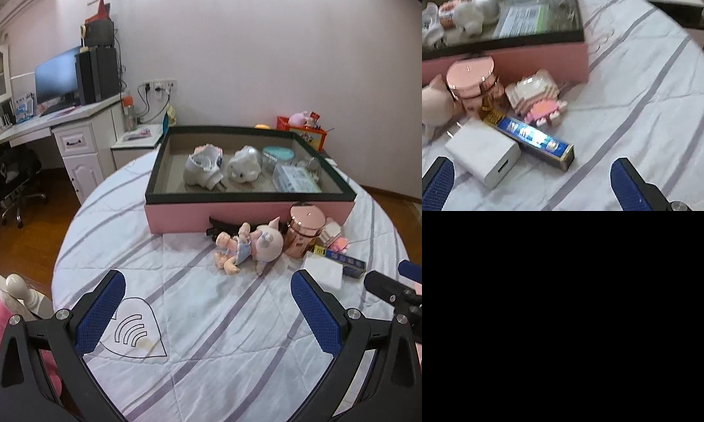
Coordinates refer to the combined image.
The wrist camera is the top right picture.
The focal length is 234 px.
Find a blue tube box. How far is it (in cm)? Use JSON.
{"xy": [535, 139], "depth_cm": 17.3}
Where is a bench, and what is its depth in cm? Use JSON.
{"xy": [630, 105], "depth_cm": 19.5}
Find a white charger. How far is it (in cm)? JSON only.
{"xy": [482, 156], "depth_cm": 16.8}
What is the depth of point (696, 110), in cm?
17.4
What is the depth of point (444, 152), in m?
0.198
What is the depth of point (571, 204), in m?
0.149
